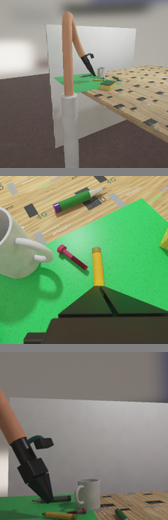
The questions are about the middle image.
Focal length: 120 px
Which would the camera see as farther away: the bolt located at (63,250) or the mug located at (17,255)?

the bolt

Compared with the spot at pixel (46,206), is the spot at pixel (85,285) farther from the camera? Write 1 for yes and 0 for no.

0

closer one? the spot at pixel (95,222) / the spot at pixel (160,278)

the spot at pixel (160,278)

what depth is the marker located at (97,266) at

0.171 m

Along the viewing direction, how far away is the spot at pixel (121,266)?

0.183 m

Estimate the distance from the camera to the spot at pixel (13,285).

0.183 m

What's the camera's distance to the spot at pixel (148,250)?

0.190 m

